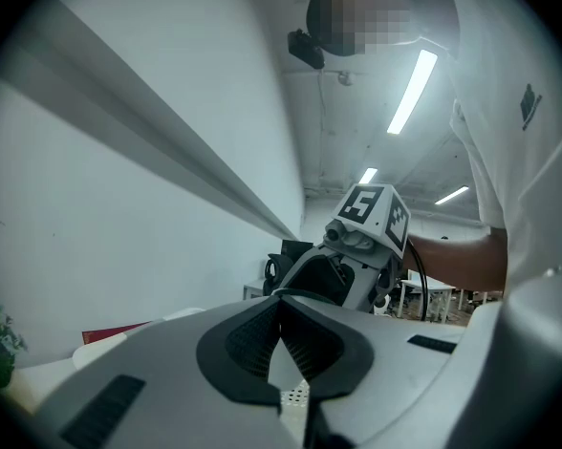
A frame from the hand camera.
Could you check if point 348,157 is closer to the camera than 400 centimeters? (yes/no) yes
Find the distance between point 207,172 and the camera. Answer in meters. About 0.737 meters.
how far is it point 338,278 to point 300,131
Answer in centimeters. It's about 300.6 centimeters.
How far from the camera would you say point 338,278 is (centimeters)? I'd estimate 18.4 centimeters.
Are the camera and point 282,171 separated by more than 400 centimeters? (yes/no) no
